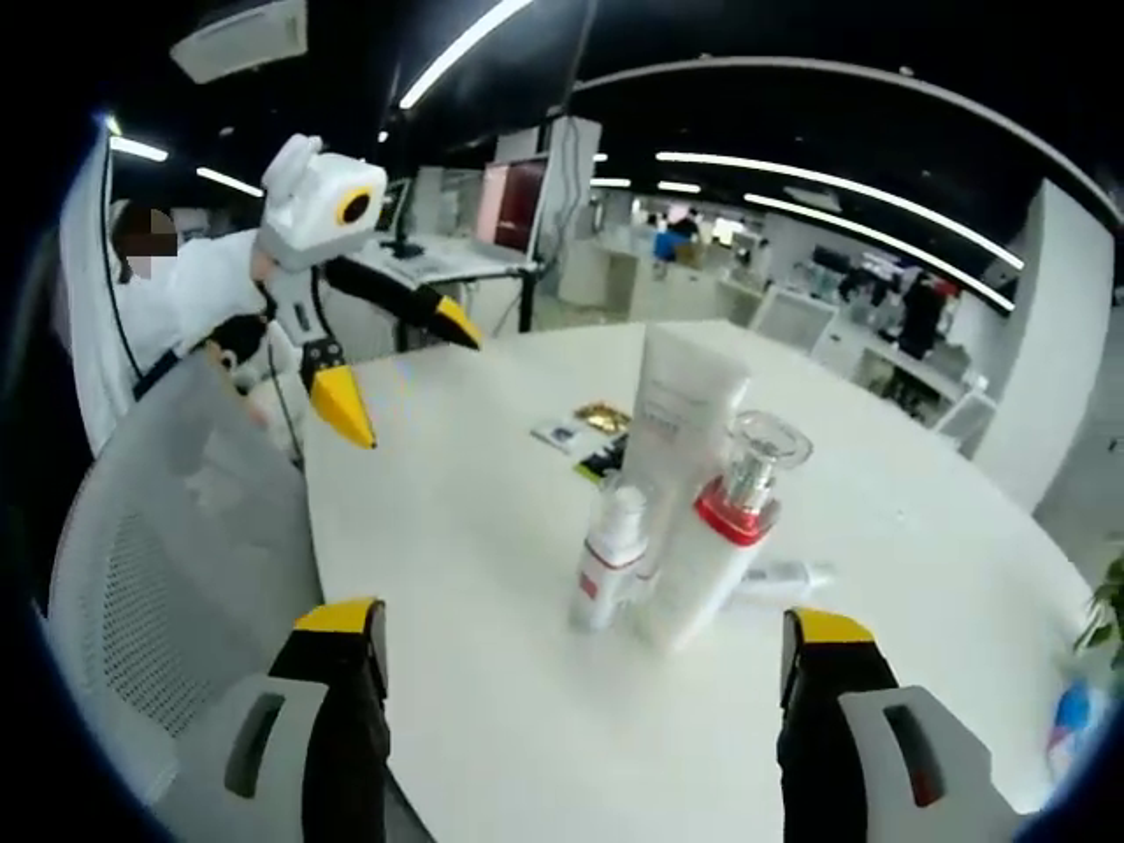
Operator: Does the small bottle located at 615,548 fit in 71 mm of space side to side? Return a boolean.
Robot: true
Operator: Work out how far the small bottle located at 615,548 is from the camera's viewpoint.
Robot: 183 mm
